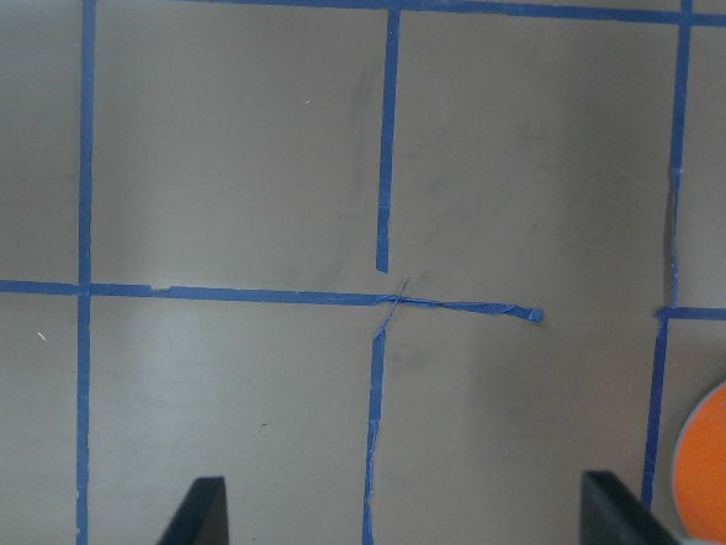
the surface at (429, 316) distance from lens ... 48 centimeters.
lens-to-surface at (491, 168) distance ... 47 centimeters.
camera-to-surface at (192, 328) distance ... 47 centimeters.
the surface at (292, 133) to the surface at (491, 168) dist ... 16 centimeters.
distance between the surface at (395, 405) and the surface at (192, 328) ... 18 centimeters.
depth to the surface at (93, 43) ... 45 centimeters.
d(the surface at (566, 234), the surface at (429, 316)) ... 13 centimeters.
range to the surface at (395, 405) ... 48 centimeters.
